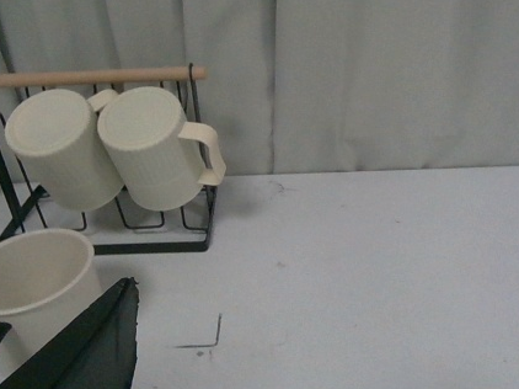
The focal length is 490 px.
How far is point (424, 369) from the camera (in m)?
0.39
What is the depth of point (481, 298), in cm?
45.5
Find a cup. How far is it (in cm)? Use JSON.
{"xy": [149, 139], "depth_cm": 41.1}
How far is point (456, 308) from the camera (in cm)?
44.4
